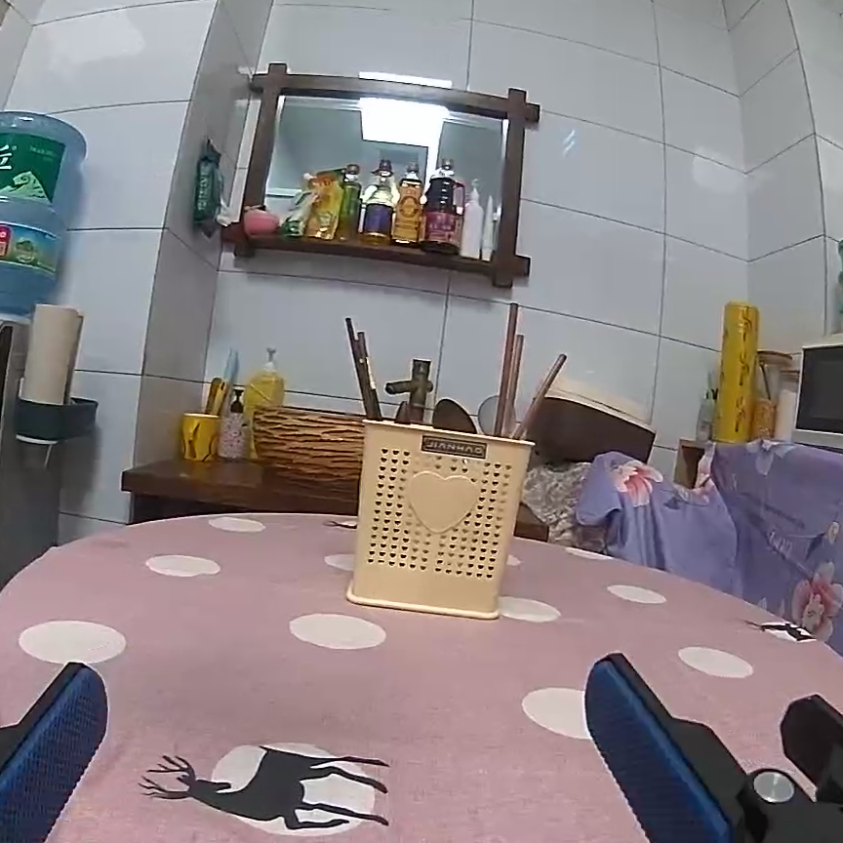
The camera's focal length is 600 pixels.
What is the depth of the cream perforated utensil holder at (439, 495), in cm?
50.4
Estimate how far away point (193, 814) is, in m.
0.209
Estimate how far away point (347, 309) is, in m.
1.460
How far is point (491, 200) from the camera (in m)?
1.382
